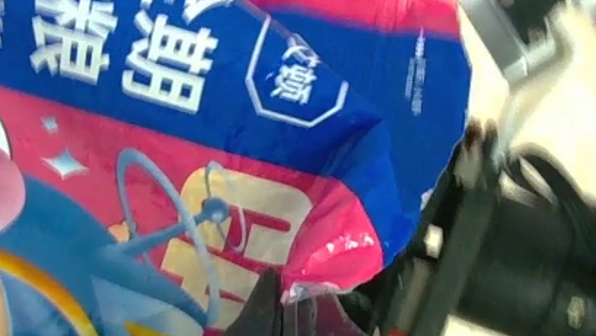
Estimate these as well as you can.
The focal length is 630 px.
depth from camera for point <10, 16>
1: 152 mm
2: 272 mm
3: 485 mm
1
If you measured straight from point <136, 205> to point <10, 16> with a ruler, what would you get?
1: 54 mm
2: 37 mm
1
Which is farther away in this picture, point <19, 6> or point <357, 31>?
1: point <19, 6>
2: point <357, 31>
2
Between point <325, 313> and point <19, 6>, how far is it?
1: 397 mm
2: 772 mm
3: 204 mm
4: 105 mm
4
